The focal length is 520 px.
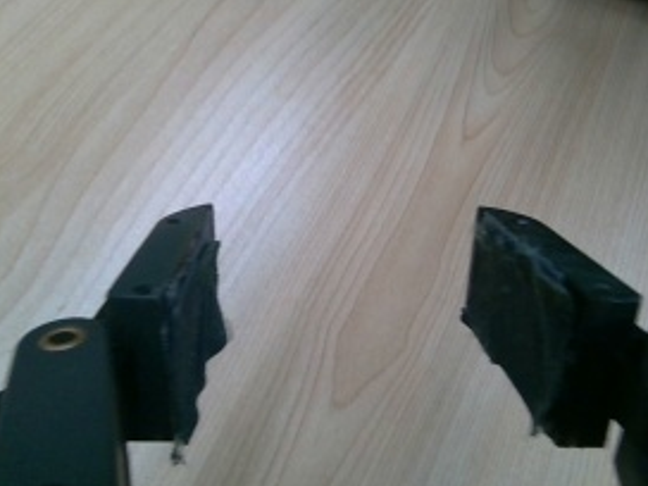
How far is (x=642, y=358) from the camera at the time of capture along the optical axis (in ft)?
0.24

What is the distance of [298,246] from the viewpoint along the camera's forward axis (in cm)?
19.0

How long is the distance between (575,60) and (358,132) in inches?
5.04

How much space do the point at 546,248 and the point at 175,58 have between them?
0.18m

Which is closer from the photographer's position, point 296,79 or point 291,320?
point 291,320

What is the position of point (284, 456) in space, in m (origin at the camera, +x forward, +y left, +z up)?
(0.160, 0.012, -0.066)

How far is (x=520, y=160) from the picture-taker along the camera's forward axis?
229 millimetres

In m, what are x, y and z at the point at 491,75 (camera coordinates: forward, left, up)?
(0.247, -0.079, 0.079)

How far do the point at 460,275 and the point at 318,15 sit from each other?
0.449ft

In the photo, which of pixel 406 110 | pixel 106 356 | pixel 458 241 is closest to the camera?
pixel 106 356

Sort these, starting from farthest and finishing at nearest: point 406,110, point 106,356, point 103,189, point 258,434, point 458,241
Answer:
point 406,110, point 458,241, point 103,189, point 258,434, point 106,356

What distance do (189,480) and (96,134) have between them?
12.8 cm

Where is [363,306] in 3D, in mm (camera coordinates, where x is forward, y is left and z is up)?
(186, -14, -23)

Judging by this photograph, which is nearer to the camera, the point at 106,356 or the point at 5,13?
the point at 106,356

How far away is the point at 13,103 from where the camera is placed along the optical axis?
0.622ft

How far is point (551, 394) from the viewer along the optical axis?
8.0cm

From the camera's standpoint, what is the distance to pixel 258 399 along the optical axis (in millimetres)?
165

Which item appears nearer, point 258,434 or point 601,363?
point 601,363

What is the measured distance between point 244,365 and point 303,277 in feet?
0.12

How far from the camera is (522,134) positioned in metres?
0.24

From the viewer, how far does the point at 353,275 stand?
0.624 feet

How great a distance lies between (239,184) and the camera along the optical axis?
0.20 metres

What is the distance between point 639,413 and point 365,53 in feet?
0.65
